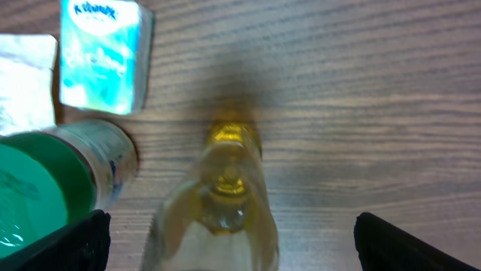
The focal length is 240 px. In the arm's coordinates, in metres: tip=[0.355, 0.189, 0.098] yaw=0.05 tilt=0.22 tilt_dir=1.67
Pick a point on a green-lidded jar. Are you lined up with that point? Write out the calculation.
Green-lidded jar: pixel (69, 164)
Spot straight below the gripper: (240, 150)
Offset right in the image ≈ -0.091 m
Offset up in the image ≈ 0.011 m, ignoring height (the point only appears below the landing spot because of the viewpoint)
Image right, in the arm's axes = (cos(yaw), sin(yaw)) = (cos(0.05), sin(0.05)) = (0.999, 0.050)
Image up, in the arm's axes = (-sin(yaw), cos(yaw)) = (-0.050, 0.999)
Move = offset right · image right + offset up · image up = -0.091 · (0.999, 0.050) + 0.011 · (-0.050, 0.999) = (-0.091, 0.006) m
Goal = tip + move = (0.355, 0.189) + (-0.091, 0.006) = (0.264, 0.195) m
Length of the move = √((-0.091)² + 0.006²) = 0.091 m
Lined up (within 0.02 m)? 0.091 ≥ 0.02, so no
